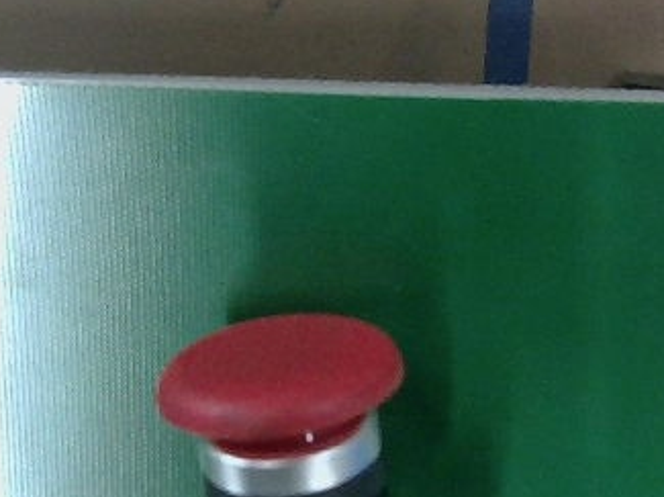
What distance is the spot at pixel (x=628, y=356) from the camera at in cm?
16.6 cm
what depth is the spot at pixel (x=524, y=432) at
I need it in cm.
17.0 cm
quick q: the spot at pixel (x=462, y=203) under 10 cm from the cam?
no
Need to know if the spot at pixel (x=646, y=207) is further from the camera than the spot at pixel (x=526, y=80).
no
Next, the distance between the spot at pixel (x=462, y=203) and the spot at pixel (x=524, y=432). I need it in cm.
4.3 cm
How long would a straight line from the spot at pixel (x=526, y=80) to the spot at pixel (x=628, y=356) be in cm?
8.4 cm
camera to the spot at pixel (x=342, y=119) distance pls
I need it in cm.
15.9 cm
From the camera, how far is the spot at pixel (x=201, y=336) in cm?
17.0 cm
